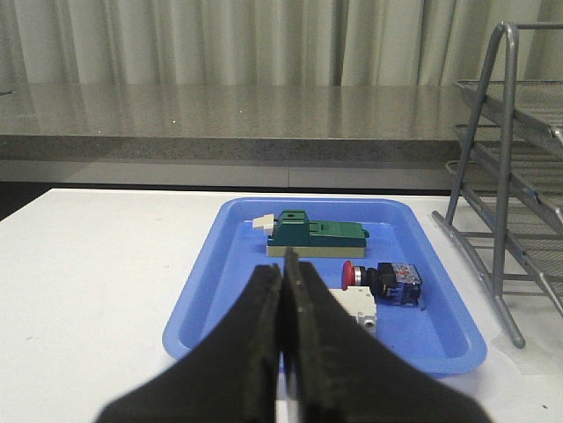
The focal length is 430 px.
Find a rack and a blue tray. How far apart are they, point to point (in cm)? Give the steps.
Rack: pixel (508, 175), depth ~ 40.6 cm
Blue tray: pixel (435, 335), depth ~ 39.3 cm
Difference in the image plane ~ 16.2 cm
Depth difference = 40.6 - 39.3 = 1.3 cm
Straight-line distance = sqrt(difference in the image plane**2 + depth difference**2) = sqrt(16.2**2 + 1.3**2) = 16.3 cm
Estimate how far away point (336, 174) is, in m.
0.723
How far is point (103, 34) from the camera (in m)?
1.216
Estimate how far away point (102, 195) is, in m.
0.721
